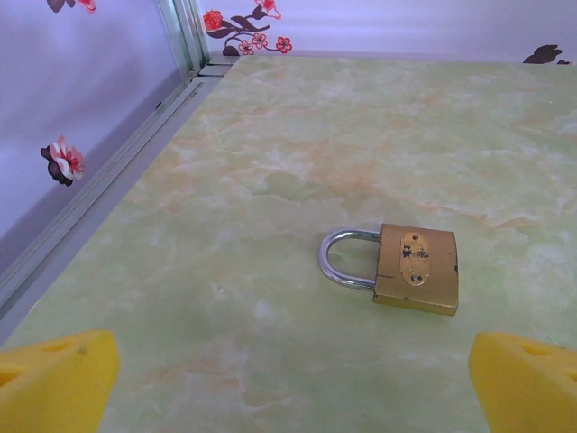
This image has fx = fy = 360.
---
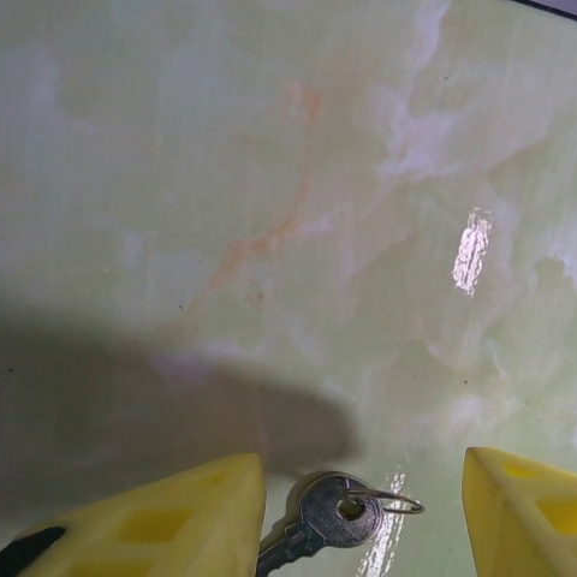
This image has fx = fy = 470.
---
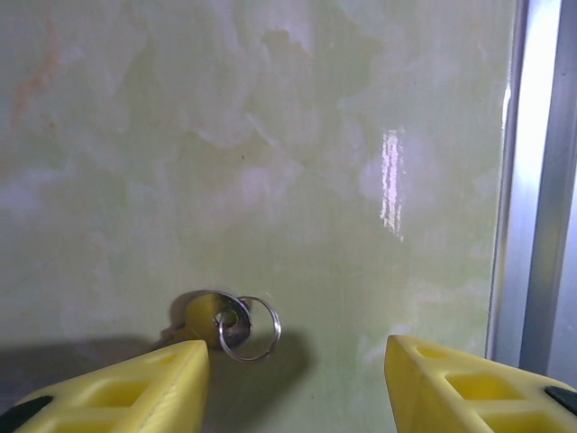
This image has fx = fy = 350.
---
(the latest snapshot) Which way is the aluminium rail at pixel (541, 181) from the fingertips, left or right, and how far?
6.8 centimetres to the right
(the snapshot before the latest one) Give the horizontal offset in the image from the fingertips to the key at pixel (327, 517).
0.8 centimetres to the left
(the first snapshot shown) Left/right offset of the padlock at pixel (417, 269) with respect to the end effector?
6.2 centimetres to the right
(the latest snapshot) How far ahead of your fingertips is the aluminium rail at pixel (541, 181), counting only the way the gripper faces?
Around 2.3 centimetres
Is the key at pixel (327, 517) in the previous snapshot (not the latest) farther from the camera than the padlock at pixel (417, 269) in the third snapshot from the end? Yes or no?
No
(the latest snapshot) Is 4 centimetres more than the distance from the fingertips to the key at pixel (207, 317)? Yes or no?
Yes
